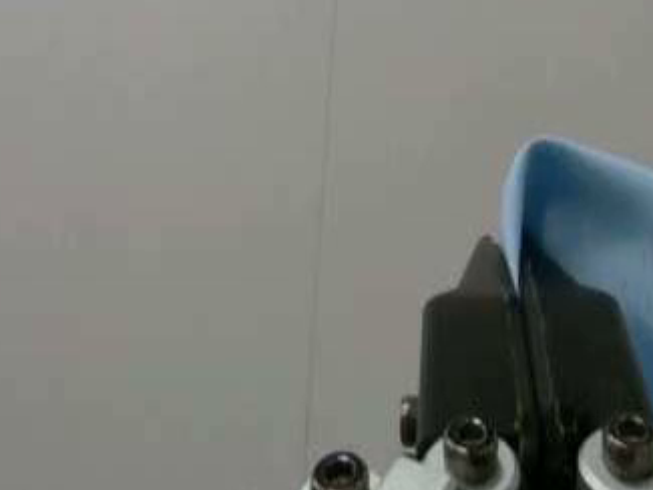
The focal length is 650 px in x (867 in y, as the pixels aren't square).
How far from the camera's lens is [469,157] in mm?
613

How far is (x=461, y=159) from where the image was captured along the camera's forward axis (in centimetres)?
61.7

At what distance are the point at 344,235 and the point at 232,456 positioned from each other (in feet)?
0.677

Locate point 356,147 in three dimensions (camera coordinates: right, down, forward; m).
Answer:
(0.033, -0.074, 0.670)

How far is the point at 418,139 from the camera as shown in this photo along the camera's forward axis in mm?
639

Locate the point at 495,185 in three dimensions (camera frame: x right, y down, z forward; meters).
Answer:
(0.158, -0.042, 0.596)

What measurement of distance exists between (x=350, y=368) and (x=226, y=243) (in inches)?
6.95

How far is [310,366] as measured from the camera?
2.185 feet

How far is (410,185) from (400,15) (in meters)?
0.132

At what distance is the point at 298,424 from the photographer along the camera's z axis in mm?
663

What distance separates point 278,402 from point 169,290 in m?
0.163

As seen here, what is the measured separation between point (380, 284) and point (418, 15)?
0.205 metres

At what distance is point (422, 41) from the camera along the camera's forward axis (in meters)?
0.649

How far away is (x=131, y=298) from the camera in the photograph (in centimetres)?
77.0

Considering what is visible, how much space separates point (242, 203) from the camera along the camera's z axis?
724 millimetres

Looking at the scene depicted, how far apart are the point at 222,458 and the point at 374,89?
325 mm

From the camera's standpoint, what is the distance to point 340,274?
66.3 cm

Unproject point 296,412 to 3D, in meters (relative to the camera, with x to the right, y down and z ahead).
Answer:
(-0.028, 0.126, 0.666)
